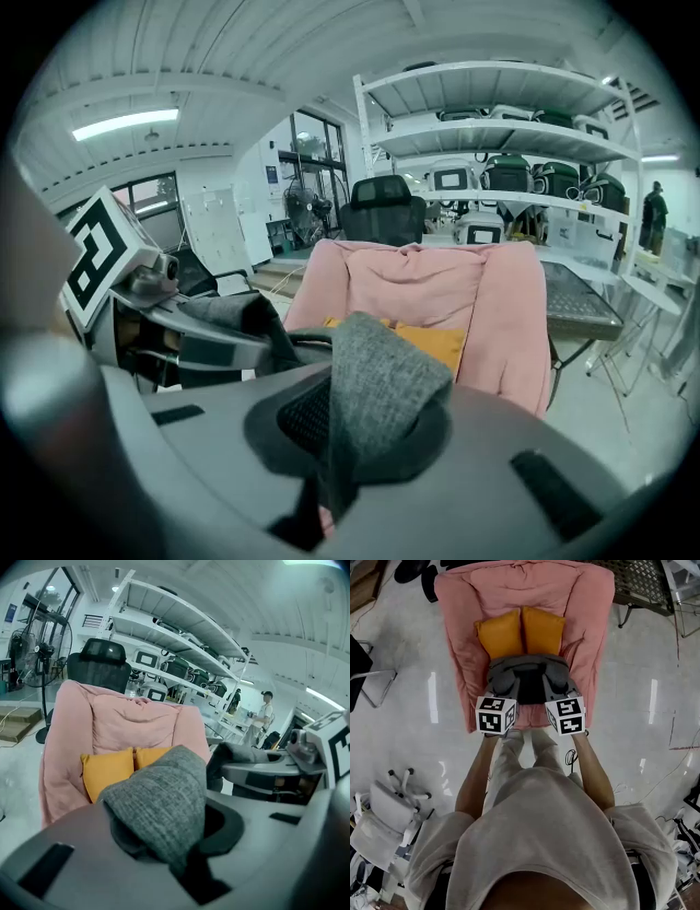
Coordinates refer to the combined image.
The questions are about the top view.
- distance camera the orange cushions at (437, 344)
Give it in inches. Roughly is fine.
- The orange cushions at (437, 344) sits about 12 inches away.
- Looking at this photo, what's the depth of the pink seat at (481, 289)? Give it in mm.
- Close to 338 millimetres.
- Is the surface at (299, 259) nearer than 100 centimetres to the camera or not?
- Nope.
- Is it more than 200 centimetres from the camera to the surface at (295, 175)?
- Yep.
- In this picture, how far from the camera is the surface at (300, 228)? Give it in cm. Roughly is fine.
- Estimated at 418 centimetres.
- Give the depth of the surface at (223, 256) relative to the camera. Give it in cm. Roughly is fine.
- Estimated at 259 centimetres.
